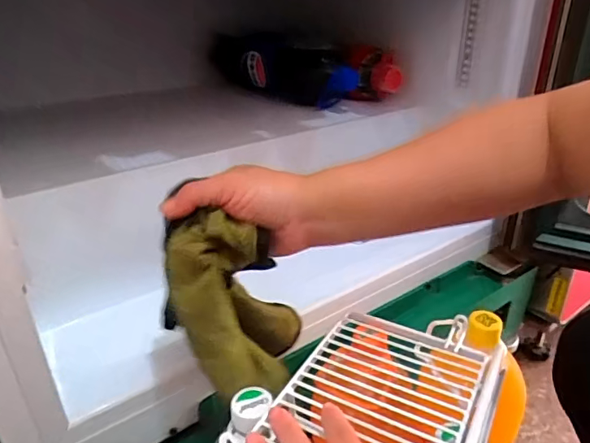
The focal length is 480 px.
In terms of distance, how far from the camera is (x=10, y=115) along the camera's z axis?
84.9cm

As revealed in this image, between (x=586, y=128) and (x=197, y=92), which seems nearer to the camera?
(x=586, y=128)

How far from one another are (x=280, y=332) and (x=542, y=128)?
284mm

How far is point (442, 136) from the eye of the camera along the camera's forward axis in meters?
0.366

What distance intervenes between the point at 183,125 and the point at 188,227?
733 mm

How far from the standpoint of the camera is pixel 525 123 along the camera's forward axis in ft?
1.140

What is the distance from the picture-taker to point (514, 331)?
2.563ft

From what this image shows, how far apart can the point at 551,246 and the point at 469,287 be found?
13.1 centimetres

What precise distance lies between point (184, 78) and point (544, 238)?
27.64 inches

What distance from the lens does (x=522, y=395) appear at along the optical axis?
448mm

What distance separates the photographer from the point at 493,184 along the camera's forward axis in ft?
1.154

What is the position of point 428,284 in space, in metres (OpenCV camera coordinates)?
(0.196, 0.092, 0.693)

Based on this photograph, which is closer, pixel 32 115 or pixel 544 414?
pixel 544 414

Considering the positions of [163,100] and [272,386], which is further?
[163,100]

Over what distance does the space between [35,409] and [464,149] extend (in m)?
0.396

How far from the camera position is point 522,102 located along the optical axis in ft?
1.169

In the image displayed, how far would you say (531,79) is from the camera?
0.684 metres

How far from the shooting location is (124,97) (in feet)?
3.161

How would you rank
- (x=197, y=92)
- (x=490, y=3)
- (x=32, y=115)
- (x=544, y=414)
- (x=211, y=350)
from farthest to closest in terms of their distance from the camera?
(x=197, y=92) > (x=32, y=115) > (x=544, y=414) > (x=490, y=3) > (x=211, y=350)

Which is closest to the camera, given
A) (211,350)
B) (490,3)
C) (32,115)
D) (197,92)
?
(211,350)

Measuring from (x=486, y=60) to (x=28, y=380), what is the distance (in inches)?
26.97

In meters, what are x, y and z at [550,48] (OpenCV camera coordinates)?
(0.331, -0.223, 0.607)

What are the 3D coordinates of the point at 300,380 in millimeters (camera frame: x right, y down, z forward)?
(5, 125, 376)
